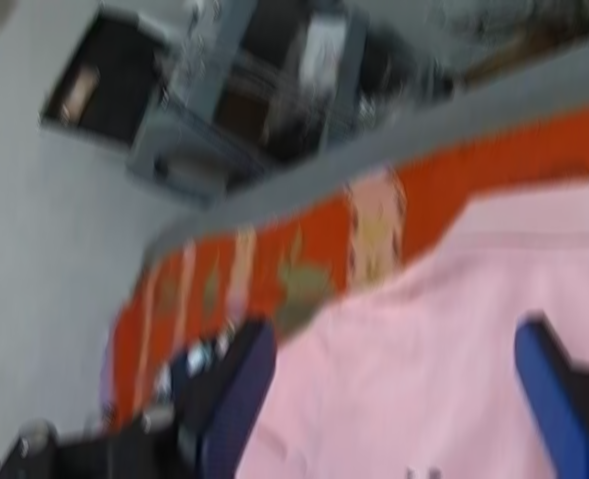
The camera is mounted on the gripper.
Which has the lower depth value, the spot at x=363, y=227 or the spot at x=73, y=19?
The spot at x=363, y=227.
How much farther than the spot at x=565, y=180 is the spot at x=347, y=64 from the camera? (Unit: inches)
30.8 inches.
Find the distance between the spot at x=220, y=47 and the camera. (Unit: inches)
31.9 inches.
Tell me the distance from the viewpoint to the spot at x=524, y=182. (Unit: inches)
9.2 inches.
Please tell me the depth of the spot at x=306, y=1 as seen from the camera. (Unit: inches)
41.7 inches.
